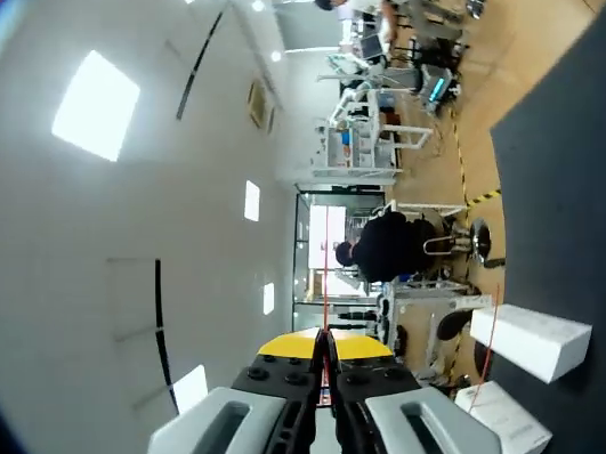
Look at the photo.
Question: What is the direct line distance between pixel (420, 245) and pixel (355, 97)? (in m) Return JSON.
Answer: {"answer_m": 1.76}

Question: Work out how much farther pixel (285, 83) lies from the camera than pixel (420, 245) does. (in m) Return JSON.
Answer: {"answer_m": 3.45}

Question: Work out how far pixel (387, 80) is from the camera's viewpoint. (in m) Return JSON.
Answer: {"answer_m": 2.20}

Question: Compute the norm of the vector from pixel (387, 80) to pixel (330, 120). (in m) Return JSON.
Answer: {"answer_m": 0.82}

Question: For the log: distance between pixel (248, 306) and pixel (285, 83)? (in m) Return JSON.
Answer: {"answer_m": 4.82}

